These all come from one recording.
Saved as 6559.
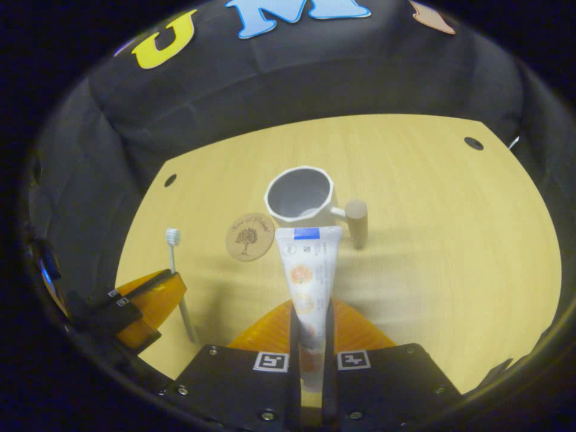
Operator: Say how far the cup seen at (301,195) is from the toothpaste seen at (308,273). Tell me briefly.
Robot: roughly 14.8 cm
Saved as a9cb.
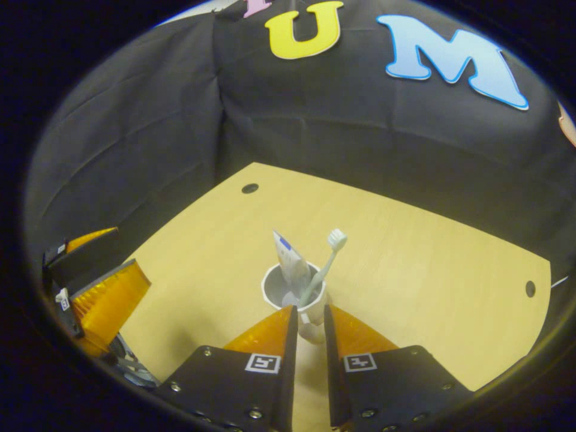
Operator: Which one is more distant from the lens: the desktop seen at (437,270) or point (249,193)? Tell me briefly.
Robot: Point (249,193) is farther.
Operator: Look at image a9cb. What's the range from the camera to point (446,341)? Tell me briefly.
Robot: 16.4 cm, roughly.
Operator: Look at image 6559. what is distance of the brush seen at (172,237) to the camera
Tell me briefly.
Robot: 17.3 cm, roughly.
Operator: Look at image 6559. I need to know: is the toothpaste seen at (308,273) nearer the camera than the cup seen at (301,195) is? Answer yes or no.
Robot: yes
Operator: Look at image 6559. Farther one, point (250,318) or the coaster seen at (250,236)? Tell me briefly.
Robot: The coaster seen at (250,236), it's more distant.
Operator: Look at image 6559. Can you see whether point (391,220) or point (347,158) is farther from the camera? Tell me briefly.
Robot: It would be point (347,158).
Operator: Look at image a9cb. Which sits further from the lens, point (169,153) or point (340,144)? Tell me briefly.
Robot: Farther: point (169,153)
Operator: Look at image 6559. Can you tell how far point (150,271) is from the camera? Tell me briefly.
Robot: 32.5 cm from the camera.
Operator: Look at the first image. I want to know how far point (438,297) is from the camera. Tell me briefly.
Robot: 17.1 cm from the camera.
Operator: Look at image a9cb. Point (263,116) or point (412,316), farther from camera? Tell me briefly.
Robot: My answer is point (263,116).
